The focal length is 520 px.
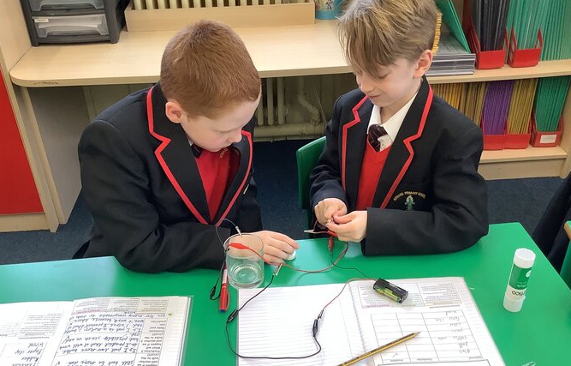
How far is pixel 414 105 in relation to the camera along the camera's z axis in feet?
4.08

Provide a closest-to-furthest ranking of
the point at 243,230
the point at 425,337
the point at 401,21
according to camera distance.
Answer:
1. the point at 425,337
2. the point at 401,21
3. the point at 243,230

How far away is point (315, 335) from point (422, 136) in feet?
1.83

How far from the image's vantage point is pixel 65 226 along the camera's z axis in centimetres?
248

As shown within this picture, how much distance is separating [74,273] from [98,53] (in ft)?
4.41

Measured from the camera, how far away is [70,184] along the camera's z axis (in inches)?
101

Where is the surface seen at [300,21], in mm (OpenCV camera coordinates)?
(71, -752, 2432)

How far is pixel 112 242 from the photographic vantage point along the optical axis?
44.2 inches

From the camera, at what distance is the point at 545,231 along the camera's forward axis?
1.63 metres

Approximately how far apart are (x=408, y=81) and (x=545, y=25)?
1.54 m

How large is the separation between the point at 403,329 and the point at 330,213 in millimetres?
354

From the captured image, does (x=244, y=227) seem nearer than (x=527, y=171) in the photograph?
Yes

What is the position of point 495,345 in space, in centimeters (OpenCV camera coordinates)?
(37, 29, 93)

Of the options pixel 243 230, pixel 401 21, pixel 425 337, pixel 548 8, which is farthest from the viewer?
pixel 548 8

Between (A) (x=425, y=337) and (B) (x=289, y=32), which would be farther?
(B) (x=289, y=32)

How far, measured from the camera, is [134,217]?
1.14 metres

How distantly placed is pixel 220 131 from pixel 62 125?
1.65 meters

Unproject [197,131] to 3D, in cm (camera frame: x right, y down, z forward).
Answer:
(-19, -11, 113)

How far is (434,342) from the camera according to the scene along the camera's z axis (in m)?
0.93

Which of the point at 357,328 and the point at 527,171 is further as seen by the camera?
the point at 527,171

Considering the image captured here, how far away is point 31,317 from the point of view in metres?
1.00

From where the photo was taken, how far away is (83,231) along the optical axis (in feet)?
7.99

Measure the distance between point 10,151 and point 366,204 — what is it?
1.62 m
